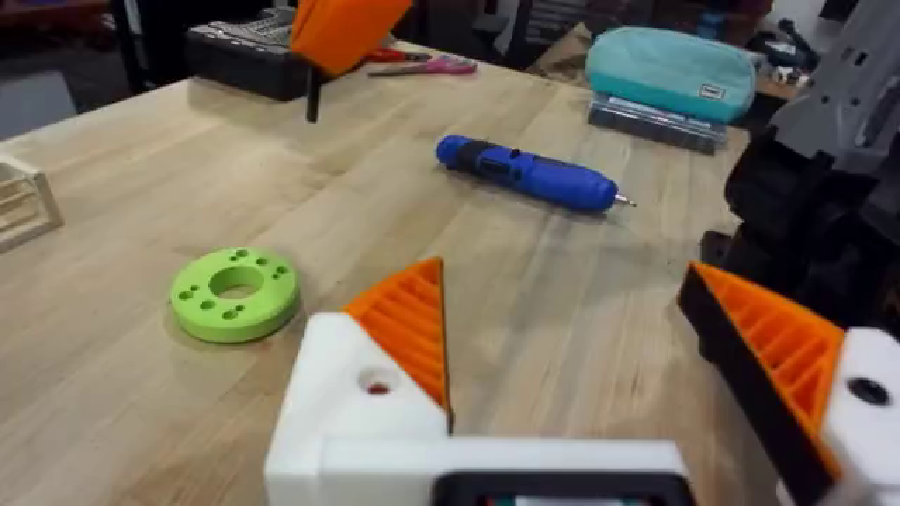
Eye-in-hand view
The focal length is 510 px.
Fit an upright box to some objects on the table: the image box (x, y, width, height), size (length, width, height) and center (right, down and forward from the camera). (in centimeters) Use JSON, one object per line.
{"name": "green plastic ring", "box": [170, 247, 130, 96], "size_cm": [8.6, 8.2, 2.1], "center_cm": [-15.7, 3.4, 37.7]}

